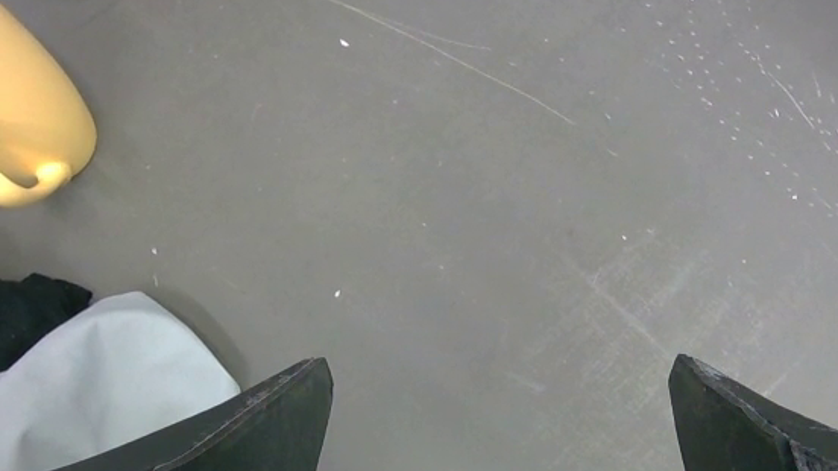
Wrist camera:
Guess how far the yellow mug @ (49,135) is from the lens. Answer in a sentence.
Relative to the camera, the yellow mug @ (49,135) sits at a depth of 0.299 m.
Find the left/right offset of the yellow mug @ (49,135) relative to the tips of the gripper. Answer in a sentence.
The lateral move that lines the hand up with the yellow mug @ (49,135) is 0.230 m to the left.
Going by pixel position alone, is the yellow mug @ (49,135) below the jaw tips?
No.
